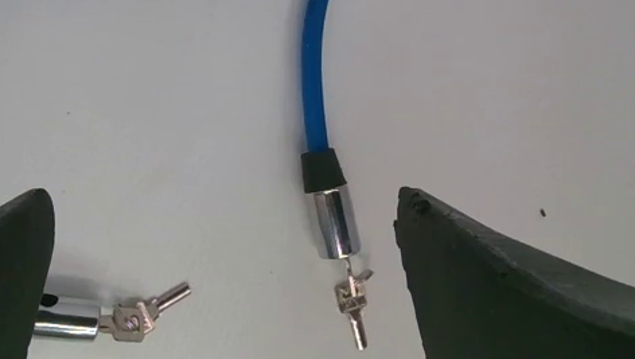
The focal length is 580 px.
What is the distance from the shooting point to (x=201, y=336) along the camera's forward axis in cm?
31.9

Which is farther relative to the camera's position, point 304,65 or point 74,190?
point 304,65

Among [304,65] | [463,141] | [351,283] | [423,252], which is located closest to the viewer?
[423,252]

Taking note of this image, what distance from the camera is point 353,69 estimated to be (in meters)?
0.355

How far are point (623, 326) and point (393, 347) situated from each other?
1.029ft

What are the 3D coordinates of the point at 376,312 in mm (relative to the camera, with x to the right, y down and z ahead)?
(33, 80, 367)

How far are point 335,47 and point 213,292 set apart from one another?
0.527ft

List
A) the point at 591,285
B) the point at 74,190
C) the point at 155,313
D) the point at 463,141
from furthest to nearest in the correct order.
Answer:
the point at 463,141 > the point at 155,313 > the point at 74,190 > the point at 591,285

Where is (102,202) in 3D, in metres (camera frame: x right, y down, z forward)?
(-0.113, 0.012, 0.293)

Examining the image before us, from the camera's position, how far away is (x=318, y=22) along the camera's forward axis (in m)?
0.335

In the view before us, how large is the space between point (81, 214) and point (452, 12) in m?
0.264

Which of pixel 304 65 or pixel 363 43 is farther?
pixel 363 43

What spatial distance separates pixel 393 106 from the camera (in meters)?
0.368

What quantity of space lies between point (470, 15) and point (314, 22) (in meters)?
0.118

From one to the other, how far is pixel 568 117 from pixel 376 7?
166 mm

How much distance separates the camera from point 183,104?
1.017 feet

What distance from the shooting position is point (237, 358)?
0.329 m

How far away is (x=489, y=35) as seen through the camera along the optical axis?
399 millimetres

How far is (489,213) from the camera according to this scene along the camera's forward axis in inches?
15.82

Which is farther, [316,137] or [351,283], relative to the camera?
[351,283]

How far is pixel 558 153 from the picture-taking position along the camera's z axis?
42.6cm

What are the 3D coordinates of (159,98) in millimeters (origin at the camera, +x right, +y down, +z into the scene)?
(-86, -44, 304)

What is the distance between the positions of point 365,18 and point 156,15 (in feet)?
0.426
